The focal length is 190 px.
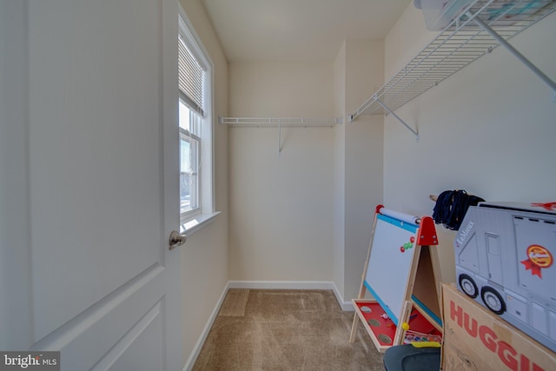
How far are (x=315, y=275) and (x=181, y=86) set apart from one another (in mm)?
2273

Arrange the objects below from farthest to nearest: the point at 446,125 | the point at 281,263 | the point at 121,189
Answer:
the point at 281,263, the point at 446,125, the point at 121,189

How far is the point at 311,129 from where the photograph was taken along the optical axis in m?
2.25

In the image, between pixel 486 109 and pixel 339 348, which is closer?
pixel 486 109

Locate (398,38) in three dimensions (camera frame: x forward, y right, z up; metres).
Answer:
(1.67, 1.03, 1.26)

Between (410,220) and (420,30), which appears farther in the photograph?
(420,30)

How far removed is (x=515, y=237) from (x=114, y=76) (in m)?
1.20

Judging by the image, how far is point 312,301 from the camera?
2059 mm

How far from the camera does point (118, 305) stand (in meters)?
0.53

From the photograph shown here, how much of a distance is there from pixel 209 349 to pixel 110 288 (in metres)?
1.39

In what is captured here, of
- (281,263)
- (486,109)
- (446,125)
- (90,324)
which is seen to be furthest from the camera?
(281,263)

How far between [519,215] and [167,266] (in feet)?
3.81

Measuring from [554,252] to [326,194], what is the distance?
180 cm

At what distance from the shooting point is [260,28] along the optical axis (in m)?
1.77

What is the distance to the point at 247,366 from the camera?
1367 mm

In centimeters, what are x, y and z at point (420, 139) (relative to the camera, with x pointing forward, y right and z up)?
(141, 103, 33)

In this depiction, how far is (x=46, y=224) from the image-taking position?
382mm

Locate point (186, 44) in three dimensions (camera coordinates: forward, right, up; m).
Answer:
(1.39, -0.65, 1.00)

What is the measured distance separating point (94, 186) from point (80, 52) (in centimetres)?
31

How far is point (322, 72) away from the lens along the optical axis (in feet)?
7.44

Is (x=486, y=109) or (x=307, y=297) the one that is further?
(x=307, y=297)

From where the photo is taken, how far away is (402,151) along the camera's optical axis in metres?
1.62

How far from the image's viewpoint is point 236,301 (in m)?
2.05
